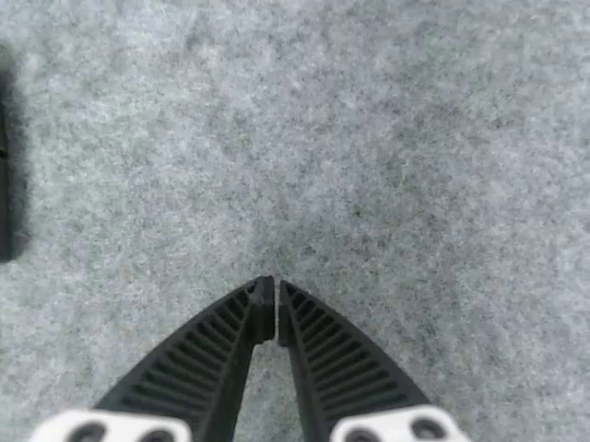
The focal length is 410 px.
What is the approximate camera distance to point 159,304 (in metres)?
0.138

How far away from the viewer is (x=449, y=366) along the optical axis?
5.33 inches

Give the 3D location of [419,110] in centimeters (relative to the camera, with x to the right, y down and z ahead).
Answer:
(4.0, -3.8, 14.3)

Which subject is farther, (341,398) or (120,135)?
(120,135)

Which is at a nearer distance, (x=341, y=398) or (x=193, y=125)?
(x=341, y=398)

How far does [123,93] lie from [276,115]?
0.176 feet

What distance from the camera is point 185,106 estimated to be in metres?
0.144

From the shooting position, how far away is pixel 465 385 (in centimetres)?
13.5

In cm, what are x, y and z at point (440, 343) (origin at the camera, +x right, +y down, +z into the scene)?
(4.4, 4.0, 13.6)

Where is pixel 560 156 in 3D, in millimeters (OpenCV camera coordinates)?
(87, -22, 142)

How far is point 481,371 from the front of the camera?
0.135 meters

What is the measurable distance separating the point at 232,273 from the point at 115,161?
0.056m

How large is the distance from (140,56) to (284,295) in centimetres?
9.8

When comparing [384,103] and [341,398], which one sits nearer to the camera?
[341,398]

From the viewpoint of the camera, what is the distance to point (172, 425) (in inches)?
2.82

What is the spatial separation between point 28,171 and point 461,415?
16.5 centimetres

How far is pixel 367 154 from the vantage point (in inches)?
5.60

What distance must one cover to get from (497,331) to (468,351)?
0.012m

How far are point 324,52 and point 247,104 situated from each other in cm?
3.3

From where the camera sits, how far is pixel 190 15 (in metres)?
0.147

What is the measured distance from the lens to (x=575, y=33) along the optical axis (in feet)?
0.478
